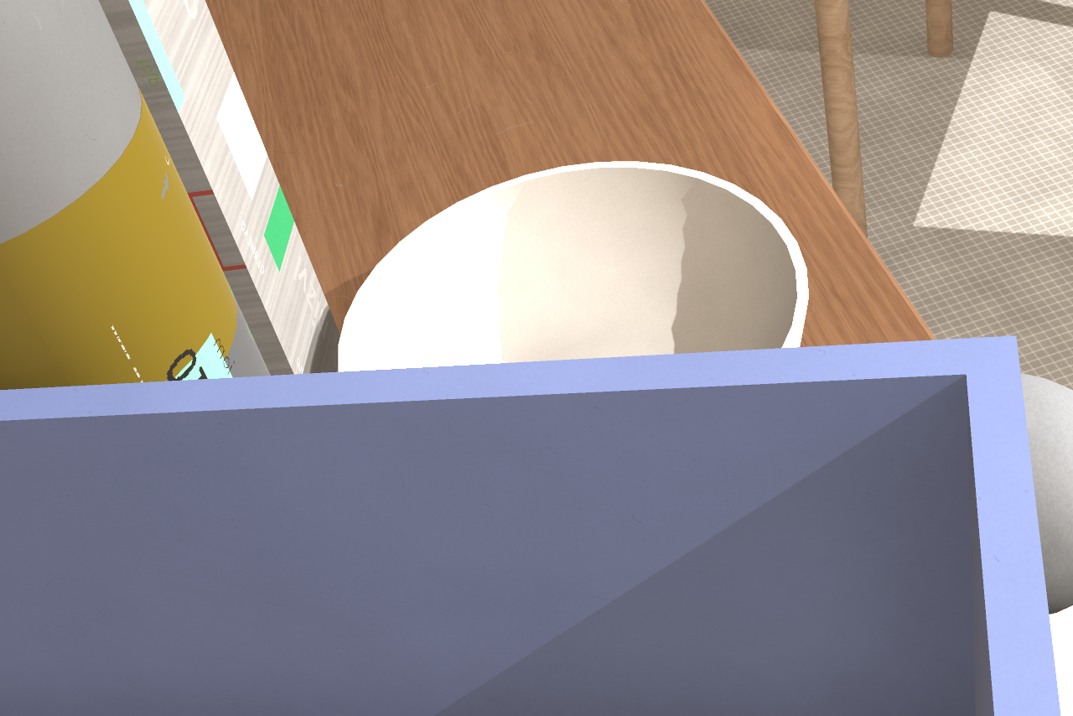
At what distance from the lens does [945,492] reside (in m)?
0.284

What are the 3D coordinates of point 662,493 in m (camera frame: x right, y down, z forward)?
(0.024, 0.026, 0.296)

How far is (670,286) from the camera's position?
18.18 inches

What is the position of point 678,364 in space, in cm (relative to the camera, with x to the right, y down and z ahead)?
(2.6, 0.1, 27.9)

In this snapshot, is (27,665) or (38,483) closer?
(38,483)

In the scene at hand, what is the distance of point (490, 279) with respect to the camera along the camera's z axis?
1.543 feet

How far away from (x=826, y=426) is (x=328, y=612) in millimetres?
125

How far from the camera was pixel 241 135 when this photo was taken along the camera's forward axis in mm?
403

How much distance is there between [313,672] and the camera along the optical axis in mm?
358

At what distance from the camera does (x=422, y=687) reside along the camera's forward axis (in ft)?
1.167

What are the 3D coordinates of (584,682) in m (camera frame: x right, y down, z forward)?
(0.011, 0.073, 0.345)

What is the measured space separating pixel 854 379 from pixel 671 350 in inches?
7.28

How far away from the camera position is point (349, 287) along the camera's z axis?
51.6cm

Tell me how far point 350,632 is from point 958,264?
1.220 meters

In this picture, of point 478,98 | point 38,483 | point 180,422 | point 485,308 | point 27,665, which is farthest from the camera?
point 478,98

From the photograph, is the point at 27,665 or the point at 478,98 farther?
the point at 478,98

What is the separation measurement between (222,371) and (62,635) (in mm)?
74

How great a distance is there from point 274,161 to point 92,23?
0.276m

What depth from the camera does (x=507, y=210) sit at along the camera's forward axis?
1.538 feet

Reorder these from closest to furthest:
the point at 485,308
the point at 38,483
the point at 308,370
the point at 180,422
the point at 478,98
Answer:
the point at 180,422 < the point at 38,483 < the point at 308,370 < the point at 485,308 < the point at 478,98

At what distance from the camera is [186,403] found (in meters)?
0.300

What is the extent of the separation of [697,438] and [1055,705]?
3.46 inches
